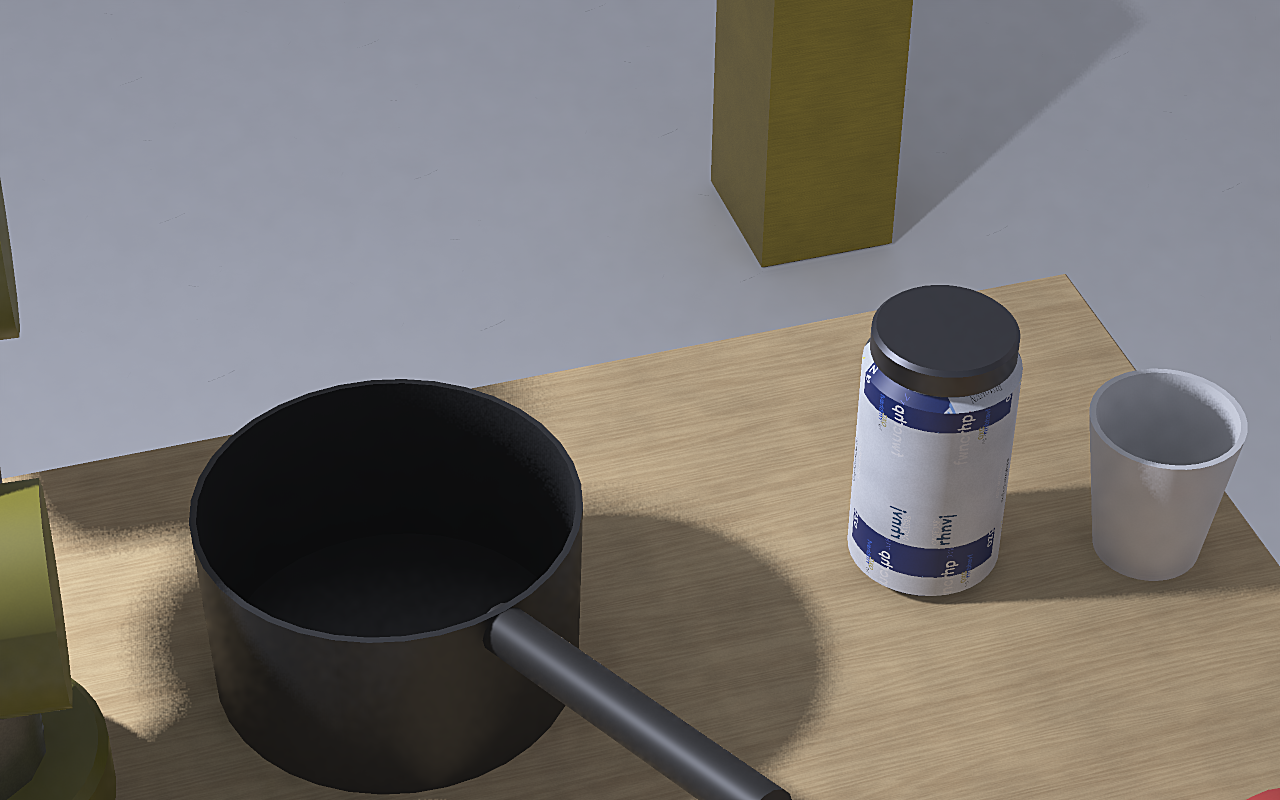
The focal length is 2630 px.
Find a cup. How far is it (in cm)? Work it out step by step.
Position in the image: (1153, 498)
Opposite edges: (1168, 369), (1168, 578)
Size in pixels = 578 - 369 = 209 px
Physical size: about 9.8 cm
Distance = focal length * physical size / size in pixels = 2630 * 9.8 / 209 = 123.3 cm
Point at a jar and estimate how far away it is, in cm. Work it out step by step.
Position in the image: (934, 439)
Opposite edges: (912, 594), (952, 286)
Size in pixels = sqrt((952 - 912)^2 + (594 - 286)^2) = 311 px
Physical size: about 14.7 cm
Distance = focal length * physical size / size in pixels = 2630 * 14.7 / 311 = 124.3 cm
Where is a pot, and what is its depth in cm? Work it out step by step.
Position in the image: (405, 558)
Opposite edges: (488, 771), (494, 396)
Size in pixels = sqrt((494 - 488)^2 + (771 - 396)^2) = 375 px
Physical size: about 17.1 cm
Distance = focal length * physical size / size in pixels = 2630 * 17.1 / 375 = 119.9 cm
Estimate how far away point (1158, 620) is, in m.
1.222
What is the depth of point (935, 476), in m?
1.177
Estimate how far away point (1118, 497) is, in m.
1.212
